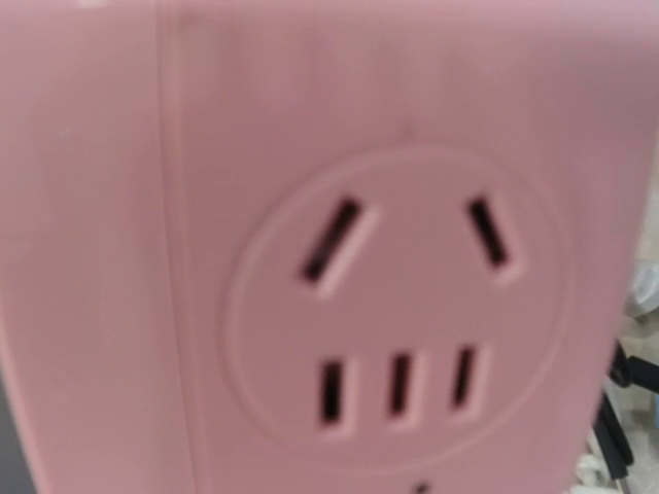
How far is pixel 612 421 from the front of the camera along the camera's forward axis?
207 mm

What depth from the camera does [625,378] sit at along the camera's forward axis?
229 mm

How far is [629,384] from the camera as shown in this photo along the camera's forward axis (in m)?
0.230

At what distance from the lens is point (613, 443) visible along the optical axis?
0.201 metres

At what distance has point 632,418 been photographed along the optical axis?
0.837 feet
